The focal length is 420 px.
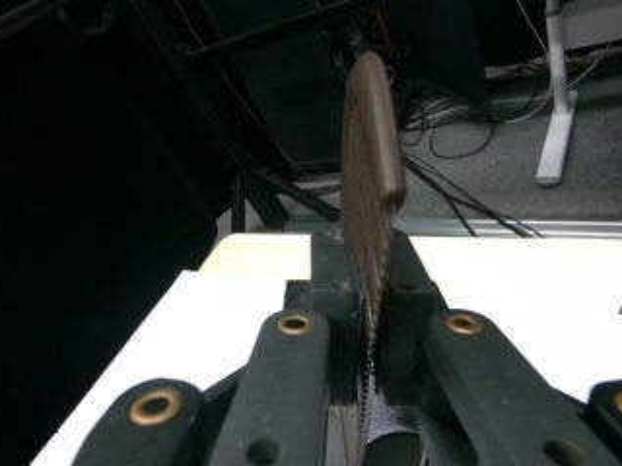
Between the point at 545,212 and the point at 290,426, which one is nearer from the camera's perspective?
the point at 290,426

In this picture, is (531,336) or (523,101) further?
(523,101)

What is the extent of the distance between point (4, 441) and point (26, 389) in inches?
4.86

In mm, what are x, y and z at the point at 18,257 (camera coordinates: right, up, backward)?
(-741, -62, -1079)

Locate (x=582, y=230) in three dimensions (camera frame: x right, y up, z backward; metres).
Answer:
(0.744, 0.008, -1.137)

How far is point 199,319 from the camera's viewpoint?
0.525 metres

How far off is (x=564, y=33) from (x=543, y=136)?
0.334 meters

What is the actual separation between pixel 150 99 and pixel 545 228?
1.288 meters

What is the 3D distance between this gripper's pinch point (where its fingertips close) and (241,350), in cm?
37.4

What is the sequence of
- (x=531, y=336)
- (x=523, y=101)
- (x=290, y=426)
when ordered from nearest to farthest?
(x=290, y=426)
(x=531, y=336)
(x=523, y=101)

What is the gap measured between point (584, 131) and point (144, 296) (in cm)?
157.8

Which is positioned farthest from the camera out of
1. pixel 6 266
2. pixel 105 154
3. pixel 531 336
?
pixel 105 154

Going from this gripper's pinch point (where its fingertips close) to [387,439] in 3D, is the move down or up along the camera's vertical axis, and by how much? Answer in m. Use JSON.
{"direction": "down", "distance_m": 0.149}

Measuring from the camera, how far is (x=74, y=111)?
1.192 metres

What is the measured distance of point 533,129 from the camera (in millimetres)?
1527

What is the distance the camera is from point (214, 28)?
4.221 ft

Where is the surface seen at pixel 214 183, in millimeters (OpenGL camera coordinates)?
(-362, 187, -1603)

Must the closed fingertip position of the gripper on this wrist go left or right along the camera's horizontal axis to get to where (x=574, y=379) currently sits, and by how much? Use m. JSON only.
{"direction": "right", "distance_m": 0.175}

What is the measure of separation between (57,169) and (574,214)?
144.8 centimetres

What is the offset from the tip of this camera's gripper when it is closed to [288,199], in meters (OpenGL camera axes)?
(-0.112, 0.160, -1.812)

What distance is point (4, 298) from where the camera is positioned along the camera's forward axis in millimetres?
1055

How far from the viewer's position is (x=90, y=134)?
123.6cm

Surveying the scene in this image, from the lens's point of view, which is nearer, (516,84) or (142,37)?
(142,37)

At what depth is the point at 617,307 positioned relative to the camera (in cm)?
33.8

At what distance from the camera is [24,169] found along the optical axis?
1.085m

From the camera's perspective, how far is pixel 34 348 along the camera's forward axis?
43.75 inches

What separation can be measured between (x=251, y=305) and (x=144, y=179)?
3.444 ft
